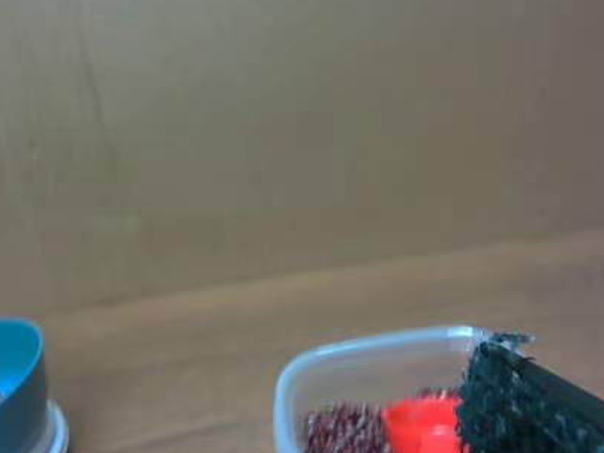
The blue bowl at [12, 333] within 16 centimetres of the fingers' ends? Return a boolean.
False
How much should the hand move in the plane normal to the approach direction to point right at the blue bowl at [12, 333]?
Left 19.4 centimetres / down 22.2 centimetres
